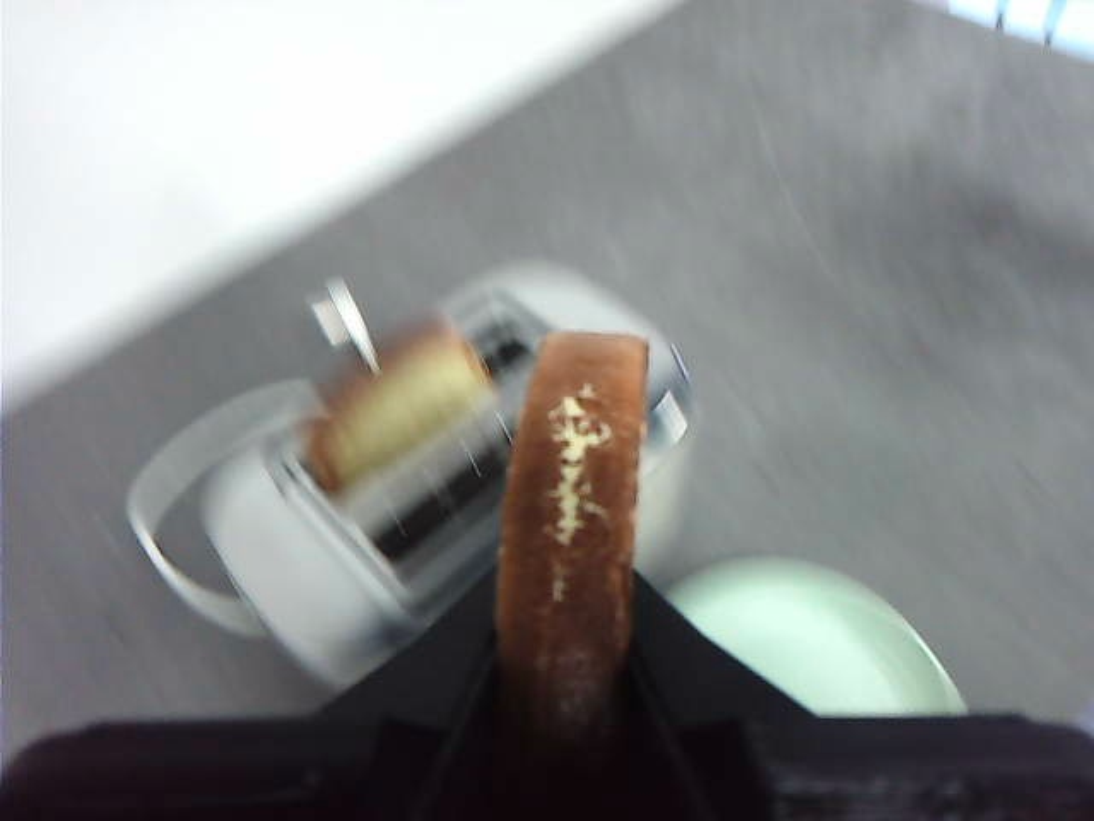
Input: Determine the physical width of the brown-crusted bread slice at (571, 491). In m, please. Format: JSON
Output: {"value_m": 0.015}
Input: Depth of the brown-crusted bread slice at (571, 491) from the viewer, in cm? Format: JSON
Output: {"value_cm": 8.9}
